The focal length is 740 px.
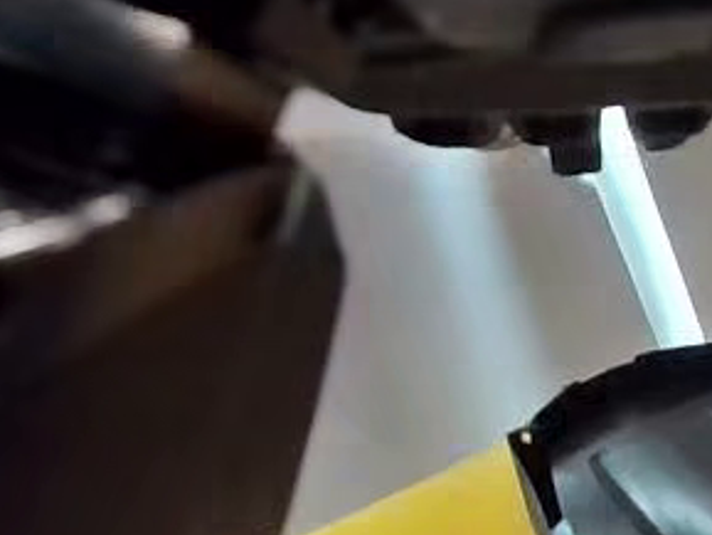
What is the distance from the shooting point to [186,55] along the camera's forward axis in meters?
0.062

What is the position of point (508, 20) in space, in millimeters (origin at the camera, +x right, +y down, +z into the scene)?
(11, -19, 56)

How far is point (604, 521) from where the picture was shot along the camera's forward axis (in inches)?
9.00

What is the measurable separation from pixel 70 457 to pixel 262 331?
0.72 inches

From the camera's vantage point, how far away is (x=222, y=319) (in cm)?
6.6

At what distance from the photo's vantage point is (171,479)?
67 mm

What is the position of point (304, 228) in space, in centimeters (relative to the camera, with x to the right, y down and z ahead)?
(-0.5, -0.4, 7.4)

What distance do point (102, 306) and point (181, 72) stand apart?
0.061 ft

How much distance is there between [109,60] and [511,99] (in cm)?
3.3

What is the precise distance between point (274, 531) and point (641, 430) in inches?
8.41

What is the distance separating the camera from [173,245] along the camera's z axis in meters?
0.060

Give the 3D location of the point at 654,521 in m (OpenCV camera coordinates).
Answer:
(0.091, 0.079, 0.219)

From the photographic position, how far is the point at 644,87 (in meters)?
0.066

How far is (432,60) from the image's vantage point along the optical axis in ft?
0.206

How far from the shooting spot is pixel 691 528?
20.8 cm

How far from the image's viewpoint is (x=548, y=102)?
0.229ft

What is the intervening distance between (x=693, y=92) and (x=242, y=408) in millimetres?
51
